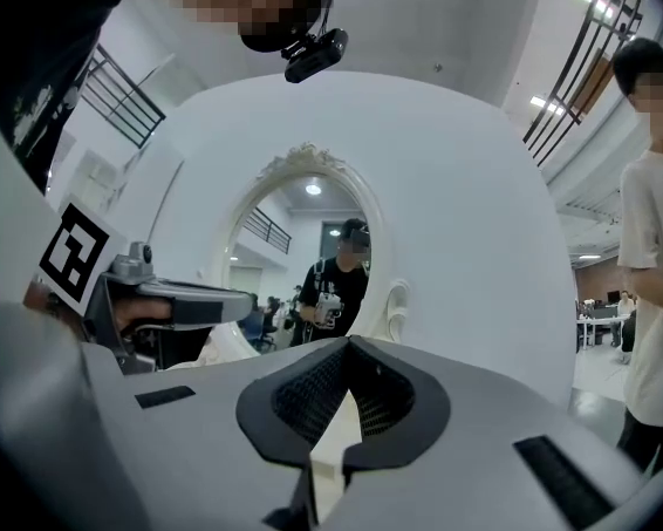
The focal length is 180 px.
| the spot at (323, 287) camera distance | 44.7 cm. |
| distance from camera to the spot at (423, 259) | 37.2 cm. |
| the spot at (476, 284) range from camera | 33.5 cm. |
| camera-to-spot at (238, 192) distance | 55.0 cm. |
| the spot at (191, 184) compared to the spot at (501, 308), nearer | The spot at (501, 308). |
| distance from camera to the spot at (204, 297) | 12.9 cm. |
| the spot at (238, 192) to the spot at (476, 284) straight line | 75.4 cm. |
